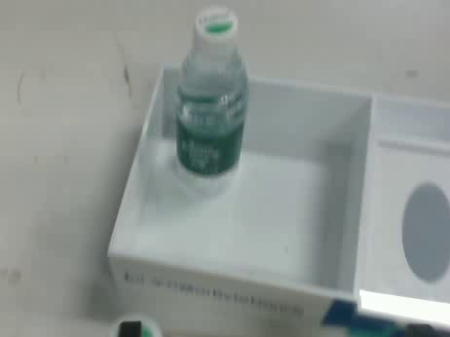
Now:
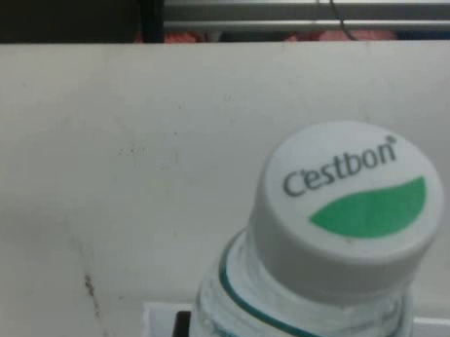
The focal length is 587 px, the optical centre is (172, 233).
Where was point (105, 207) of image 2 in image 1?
[137, 19]
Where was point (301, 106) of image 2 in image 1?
out of view
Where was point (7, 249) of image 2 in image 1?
[62, 41]
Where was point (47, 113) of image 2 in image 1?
out of view
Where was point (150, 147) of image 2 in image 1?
out of view
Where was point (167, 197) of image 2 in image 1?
[184, 16]
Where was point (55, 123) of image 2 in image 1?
out of view
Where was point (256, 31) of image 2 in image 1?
out of view
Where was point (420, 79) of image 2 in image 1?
out of view
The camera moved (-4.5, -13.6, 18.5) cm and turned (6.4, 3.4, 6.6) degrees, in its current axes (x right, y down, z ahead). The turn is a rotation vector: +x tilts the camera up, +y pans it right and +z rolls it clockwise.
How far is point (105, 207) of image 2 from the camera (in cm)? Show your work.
In image 1: (137, 19)
Lens distortion: small
Corrected for the turn = (137, 19) rotated by (-6.4, -3.4, -6.6) degrees = (84, 97)
Parallax in y = 97 - 207 = -110 px
Pixels from centre = 97 - 233 = -136 px
Depth = (focal length * move down - pixels from centre * move ahead) / parallax = (587 * (-13.6) - (-136) * 18.5) / (-110) = (-7983.2 - (-2516)) / (-110) = -5467.2 / (-110) = 49.7 cm
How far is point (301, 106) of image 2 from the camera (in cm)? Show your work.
In image 1: out of view, so can't triangulate
Estimated depth ≈ 55.4 cm
